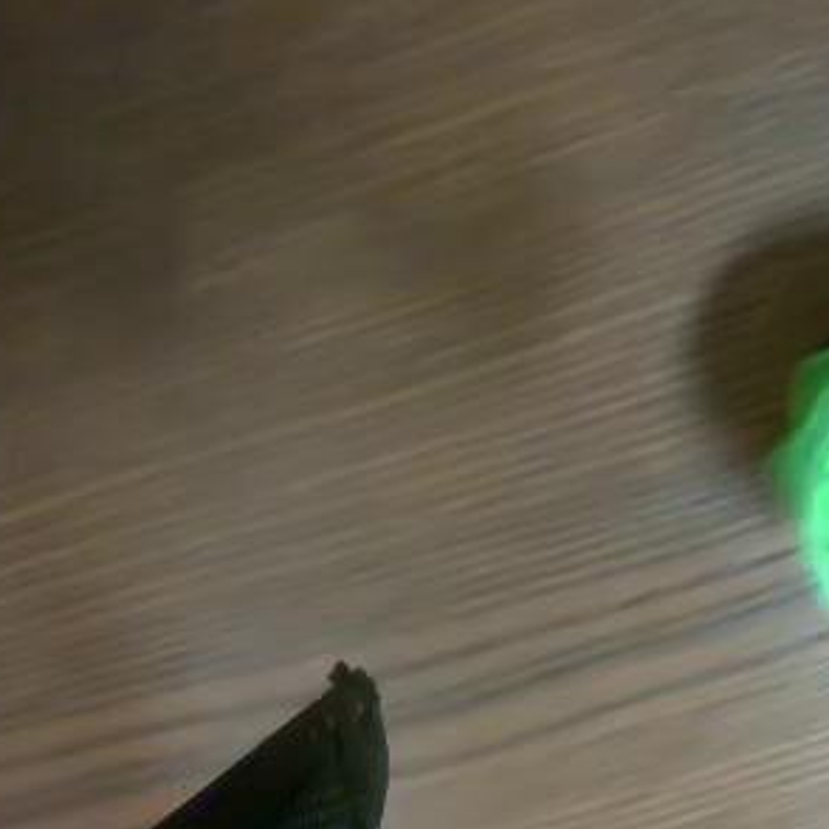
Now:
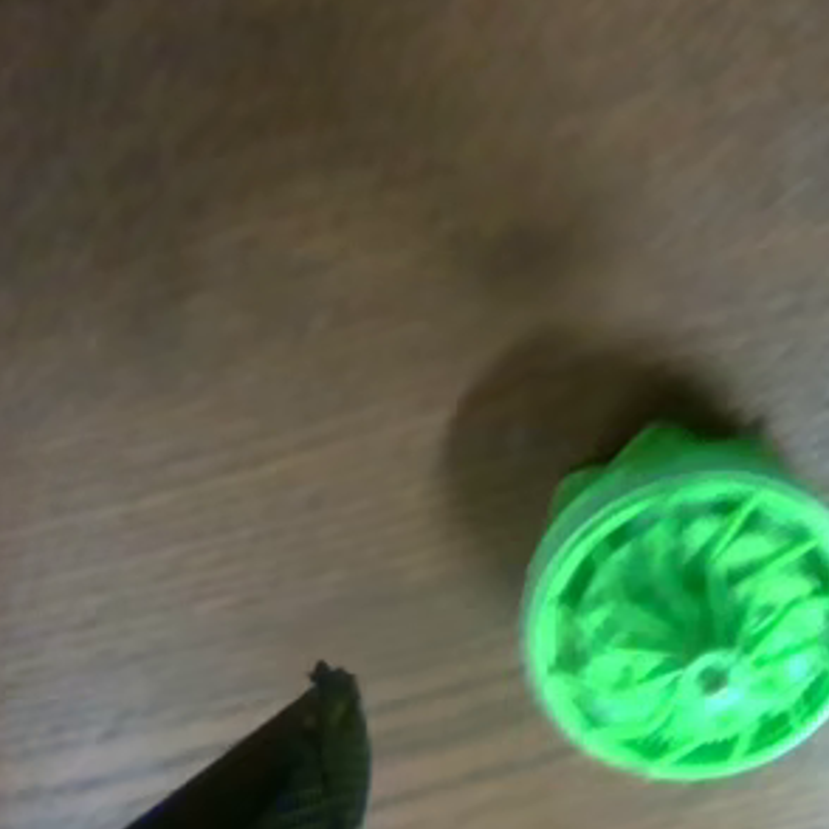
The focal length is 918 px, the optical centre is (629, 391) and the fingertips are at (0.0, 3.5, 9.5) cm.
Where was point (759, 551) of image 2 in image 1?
out of view
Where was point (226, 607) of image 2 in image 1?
[470, 506]
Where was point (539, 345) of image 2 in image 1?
[789, 217]
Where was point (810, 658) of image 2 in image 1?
out of view
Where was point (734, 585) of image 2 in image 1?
out of view
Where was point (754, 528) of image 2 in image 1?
out of view
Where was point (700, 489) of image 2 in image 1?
out of view
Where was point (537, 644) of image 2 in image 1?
[815, 519]
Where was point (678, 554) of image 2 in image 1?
out of view
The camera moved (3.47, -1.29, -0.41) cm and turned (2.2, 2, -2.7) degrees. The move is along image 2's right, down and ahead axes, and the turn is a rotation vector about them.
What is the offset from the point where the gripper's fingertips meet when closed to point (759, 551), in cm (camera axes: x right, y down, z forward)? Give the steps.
Match in image 1: out of view, so can't triangulate
Depth ≈ 12.9 cm
Right of the camera = (x - centre x) × depth / focal length = (759 - 629) × 12.9 / 918 = 1.8 cm
Down from the camera = (y - centre y) × depth / focal length = (551 - 391) × 12.9 / 918 = 2.2 cm
Offset = (right, down, depth) - fingertips = (1.8, 2.2, 12.9) - (0.0, 3.5, 9.5) = (1.8, -1.3, 3.4) cm
Is that point where the fingertips would close? no
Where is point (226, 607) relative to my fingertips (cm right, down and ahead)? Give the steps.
Match in image 1: (470, 506)
Lens distortion: small
Corrected for the turn = (470, 506) rotated by (-2.2, -2, 2.7) degrees = (430, 534)
Parallax in x = 430 - 226 = 204 px
Pixels from centre = 430 - 629 = -199 px
Depth = (focal length × move right - pixels from centre × move ahead) / parallax = (918 × 3.47 - (-199) × (-0.41)) / 204 = (3185.46 - 81.59) / 204 = 3103.87 / 204 = 15.2 cm
Right of the camera = (x - centre x) × depth / focal length = (226 - 629) × 15.2 / 918 = -6.7 cm
Down from the camera = (y - centre y) × depth / focal length = (607 - 391) × 15.2 / 918 = 3.6 cm
Offset = (right, down, depth) - fingertips = (-6.7, 3.6, 15.2) - (0.0, 3.5, 9.5) = (-6.7, 0.1, 5.7) cm
Is that point where the fingertips would close? no
